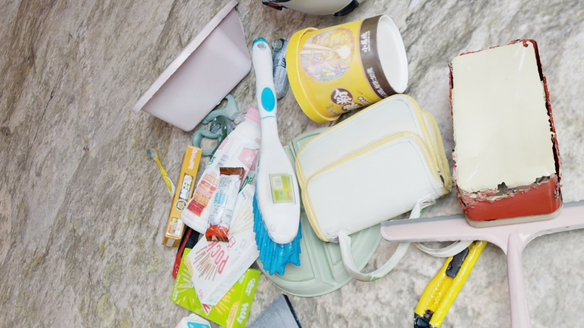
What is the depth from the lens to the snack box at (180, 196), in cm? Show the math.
Edge pixels: (194, 146), (170, 247)
Actual size across the view ≈ 16.6 cm
Apparent size = √((194 - 170)² + (247 - 146)²) = 104 px
Focal length ≈ 520 px
Distance = focal length × actual size / apparent size = 520 × 16.6 / 104 = 83.0 cm
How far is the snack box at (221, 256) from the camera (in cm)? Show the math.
Edge pixels: (253, 184), (202, 304)
Actual size across the view ≈ 17.7 cm
Apparent size = √((253 - 202)² + (304 - 184)²) = 130 px
Distance = focal length × actual size / apparent size = 520 × 17.7 / 130 = 70.8 cm
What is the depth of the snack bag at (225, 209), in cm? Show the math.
Edge pixels: (233, 167), (216, 240)
Actual size across the view ≈ 10.2 cm
Apparent size = √((233 - 216)² + (240 - 167)²) = 75 px
Distance = focal length × actual size / apparent size = 520 × 10.2 / 75 = 70.7 cm
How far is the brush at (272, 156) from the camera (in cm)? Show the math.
Edge pixels: (266, 40), (269, 275)
Actual size across the view ≈ 29.5 cm
Apparent size = √((269 - 266)² + (275 - 40)²) = 235 px
Distance = focal length × actual size / apparent size = 520 × 29.5 / 235 = 65.3 cm
